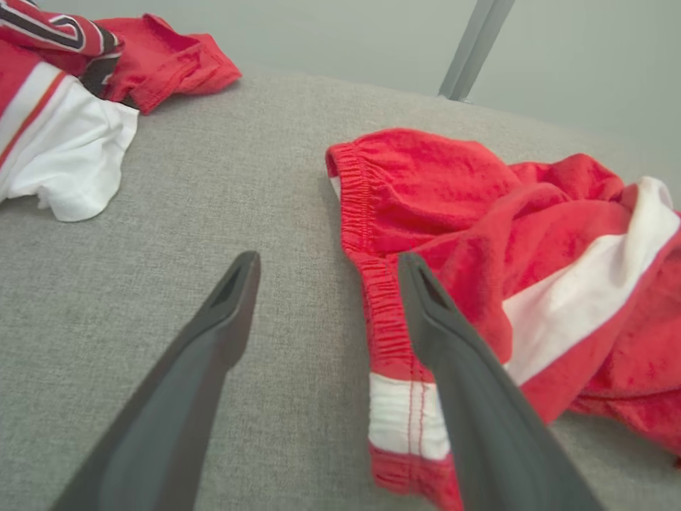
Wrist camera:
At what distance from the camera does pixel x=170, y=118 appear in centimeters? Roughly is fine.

~25 cm

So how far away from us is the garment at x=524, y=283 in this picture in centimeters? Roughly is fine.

~15 cm

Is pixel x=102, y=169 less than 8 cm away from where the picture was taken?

no

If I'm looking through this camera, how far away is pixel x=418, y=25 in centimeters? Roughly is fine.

~63 cm

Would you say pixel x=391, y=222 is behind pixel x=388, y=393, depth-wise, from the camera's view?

yes

